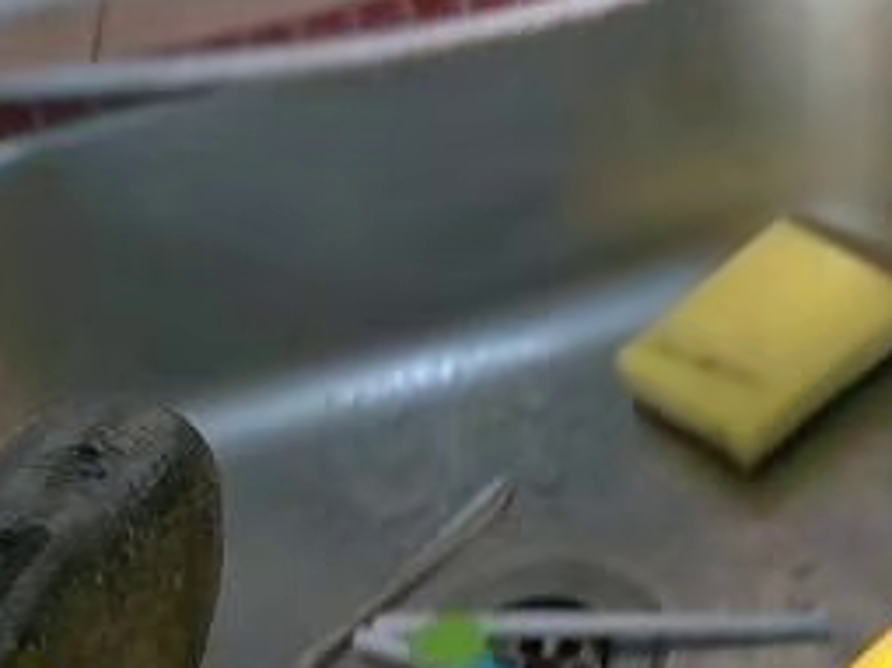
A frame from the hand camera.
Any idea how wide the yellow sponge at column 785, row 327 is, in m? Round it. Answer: 0.10 meters
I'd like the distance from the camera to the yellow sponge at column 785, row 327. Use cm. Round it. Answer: 53 centimeters
